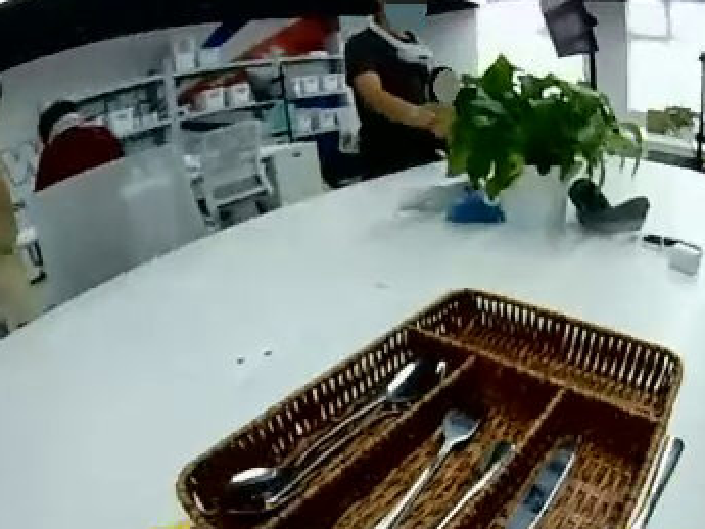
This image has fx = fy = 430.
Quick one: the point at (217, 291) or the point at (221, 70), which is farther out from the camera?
the point at (221, 70)
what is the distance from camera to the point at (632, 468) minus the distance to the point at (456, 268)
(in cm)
-39.6 centimeters
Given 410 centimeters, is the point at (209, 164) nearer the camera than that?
yes
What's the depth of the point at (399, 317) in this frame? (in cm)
52.2 centimeters
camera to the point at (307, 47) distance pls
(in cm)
518.6 centimeters
